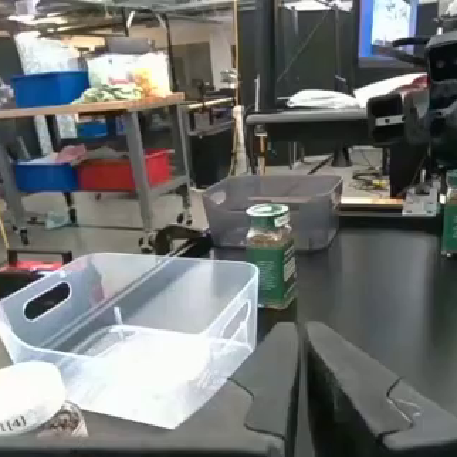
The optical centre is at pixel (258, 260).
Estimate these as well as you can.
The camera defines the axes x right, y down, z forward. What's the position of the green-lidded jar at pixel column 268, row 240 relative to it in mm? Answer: 11, -20, 474
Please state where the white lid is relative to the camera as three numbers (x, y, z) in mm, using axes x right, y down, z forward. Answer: -114, 65, 213
